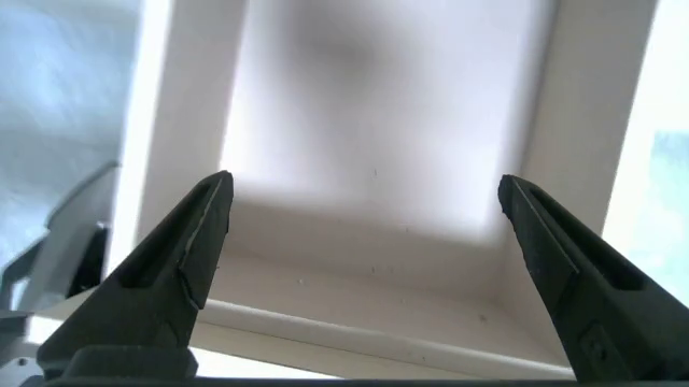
Q: the camera and the spot at (134, 231) less than 20 inches apart? Yes or no?
A: Yes.
Q: Let me check the distance from the spot at (205, 65) to the spot at (219, 23).
A: Roughly 1.7 inches.
Q: The spot at (180, 158) — depth?
A: Roughly 12.3 inches.
Q: Is the spot at (187, 163) in excess of 20 inches from the lens? Yes or no?
A: No.
